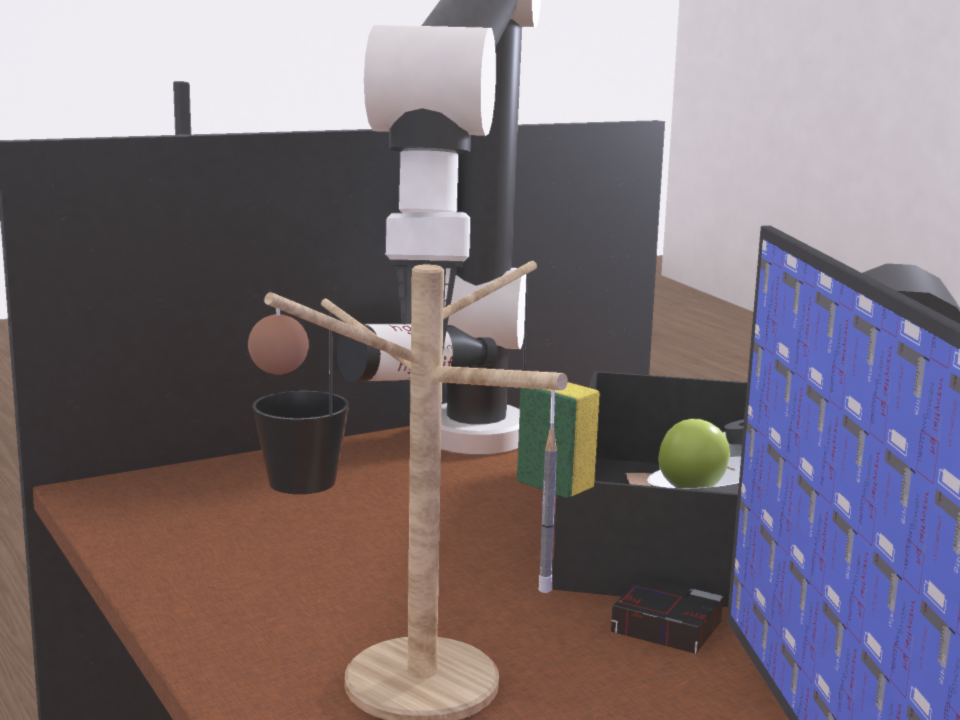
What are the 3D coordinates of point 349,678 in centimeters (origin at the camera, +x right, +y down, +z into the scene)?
(-11.2, 27.3, 110.1)

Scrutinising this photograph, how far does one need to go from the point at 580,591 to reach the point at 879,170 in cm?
396.7

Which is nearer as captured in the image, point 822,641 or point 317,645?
point 822,641

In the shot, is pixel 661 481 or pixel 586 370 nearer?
pixel 661 481

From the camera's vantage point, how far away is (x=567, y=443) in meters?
1.118

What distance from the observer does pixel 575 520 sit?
1.284 metres

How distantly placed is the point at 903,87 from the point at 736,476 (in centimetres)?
366.7

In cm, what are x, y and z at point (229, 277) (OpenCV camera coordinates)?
(-31.4, -10.3, 160.5)

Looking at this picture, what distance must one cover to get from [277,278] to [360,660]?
2.122ft

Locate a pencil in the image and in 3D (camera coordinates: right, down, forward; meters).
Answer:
[548, 513], at (0.052, 0.117, 0.976)

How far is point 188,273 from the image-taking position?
1.577 meters

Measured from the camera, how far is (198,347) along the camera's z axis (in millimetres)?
1607

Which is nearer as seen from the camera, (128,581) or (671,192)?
(128,581)

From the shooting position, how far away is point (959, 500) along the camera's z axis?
63.5 cm

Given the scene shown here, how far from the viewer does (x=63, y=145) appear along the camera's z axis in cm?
146.3

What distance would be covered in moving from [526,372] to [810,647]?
0.285m

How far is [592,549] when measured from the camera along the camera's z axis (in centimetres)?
128.9

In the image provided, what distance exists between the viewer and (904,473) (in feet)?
2.282

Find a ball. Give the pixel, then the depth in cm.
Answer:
(278, 344), 89.7 cm
